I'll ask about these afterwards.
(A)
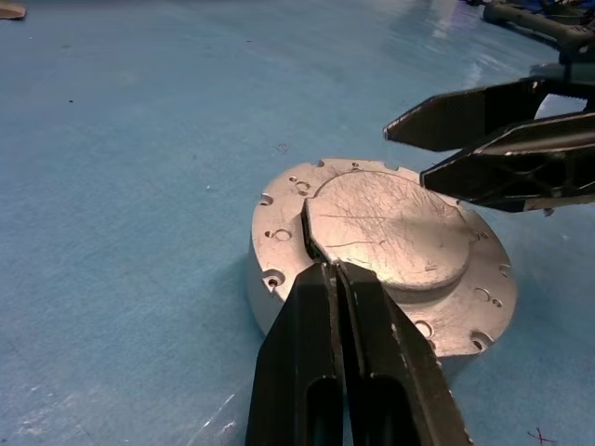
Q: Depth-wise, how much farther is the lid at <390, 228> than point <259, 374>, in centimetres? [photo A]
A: approx. 5.6 cm
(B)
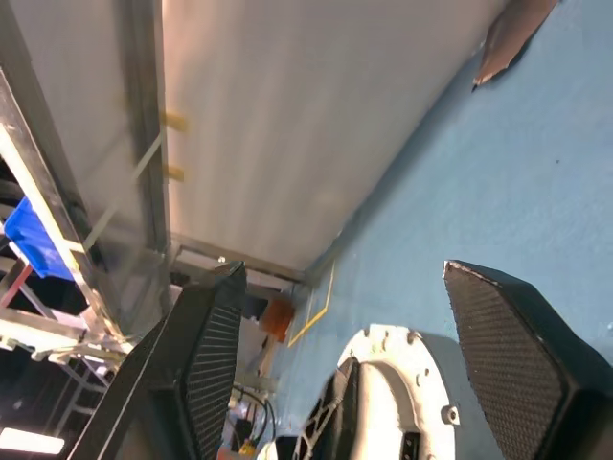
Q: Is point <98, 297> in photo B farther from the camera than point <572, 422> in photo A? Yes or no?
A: yes
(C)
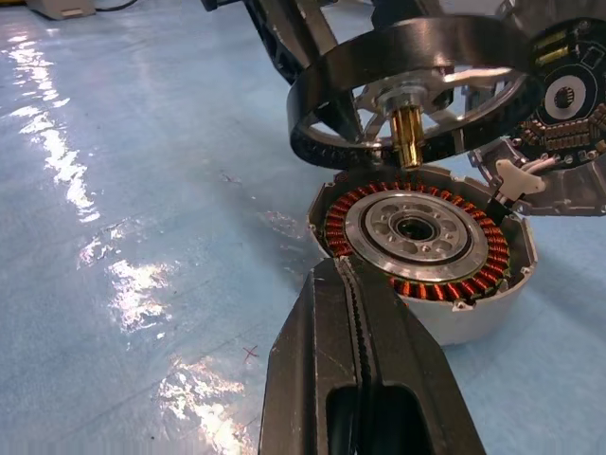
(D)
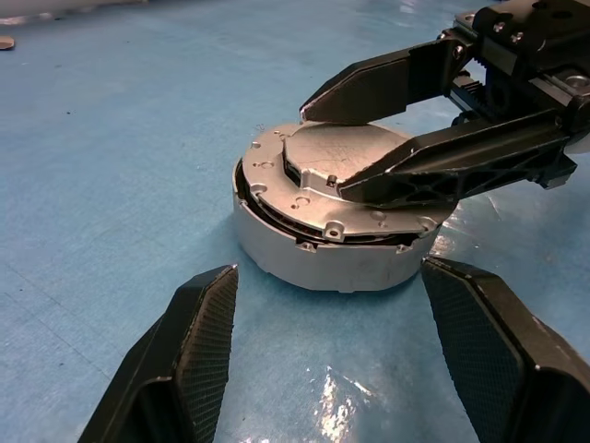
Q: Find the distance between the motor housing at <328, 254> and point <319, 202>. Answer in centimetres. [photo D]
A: approx. 2.0 cm
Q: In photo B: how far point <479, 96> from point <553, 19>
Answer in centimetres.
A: approx. 11.3 cm
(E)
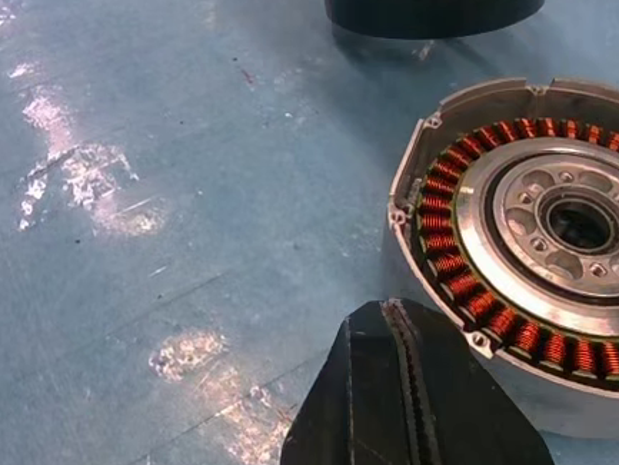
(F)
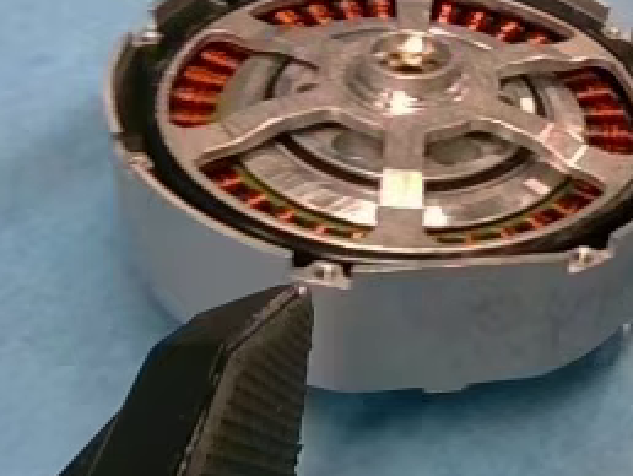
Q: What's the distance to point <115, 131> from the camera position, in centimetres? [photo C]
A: approx. 30.6 cm
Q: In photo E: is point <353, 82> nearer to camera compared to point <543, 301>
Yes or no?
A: no
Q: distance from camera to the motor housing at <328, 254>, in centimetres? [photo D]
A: approx. 12.9 cm
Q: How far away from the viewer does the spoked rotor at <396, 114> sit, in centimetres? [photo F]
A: approx. 15.1 cm
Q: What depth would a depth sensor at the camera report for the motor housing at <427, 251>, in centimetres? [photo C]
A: approx. 15.4 cm
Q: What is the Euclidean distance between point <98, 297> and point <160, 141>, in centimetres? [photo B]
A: approx. 30.9 cm
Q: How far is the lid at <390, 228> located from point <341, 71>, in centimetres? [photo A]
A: approx. 28.8 cm
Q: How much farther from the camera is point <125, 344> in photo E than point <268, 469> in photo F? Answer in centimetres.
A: 5.9 cm
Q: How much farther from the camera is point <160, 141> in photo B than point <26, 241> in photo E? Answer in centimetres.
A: 51.9 cm
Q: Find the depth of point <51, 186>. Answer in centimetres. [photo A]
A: approx. 16.9 cm
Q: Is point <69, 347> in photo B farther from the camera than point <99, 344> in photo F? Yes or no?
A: yes
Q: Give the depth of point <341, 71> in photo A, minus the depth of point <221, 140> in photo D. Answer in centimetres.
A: 12.2 cm
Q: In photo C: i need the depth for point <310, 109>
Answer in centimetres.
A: approx. 11.0 cm
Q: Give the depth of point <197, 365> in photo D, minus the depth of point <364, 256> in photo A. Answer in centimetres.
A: -4.0 cm
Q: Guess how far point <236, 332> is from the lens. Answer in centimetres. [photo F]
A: approx. 9.1 cm
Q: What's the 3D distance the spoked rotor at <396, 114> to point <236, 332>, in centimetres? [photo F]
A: approx. 6.9 cm
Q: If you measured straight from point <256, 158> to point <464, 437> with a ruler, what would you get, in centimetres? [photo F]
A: approx. 5.3 cm
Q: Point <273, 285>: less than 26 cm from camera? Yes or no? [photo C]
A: yes
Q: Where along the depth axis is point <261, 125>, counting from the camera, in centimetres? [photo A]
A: approx. 25.0 cm
